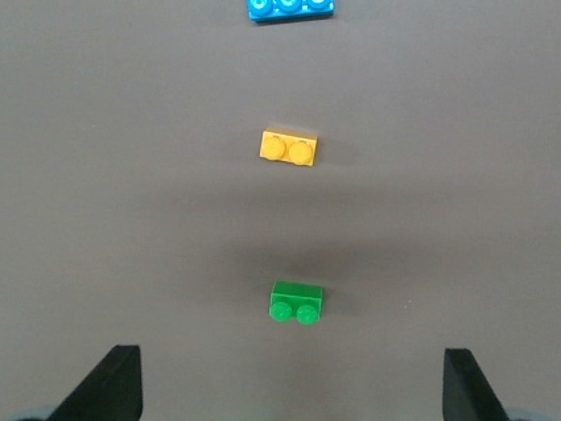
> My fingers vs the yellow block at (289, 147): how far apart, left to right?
3.4 centimetres to the left
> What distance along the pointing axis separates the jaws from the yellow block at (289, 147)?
43.6 centimetres
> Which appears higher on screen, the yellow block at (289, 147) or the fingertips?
the yellow block at (289, 147)
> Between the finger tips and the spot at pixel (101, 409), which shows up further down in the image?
the spot at pixel (101, 409)
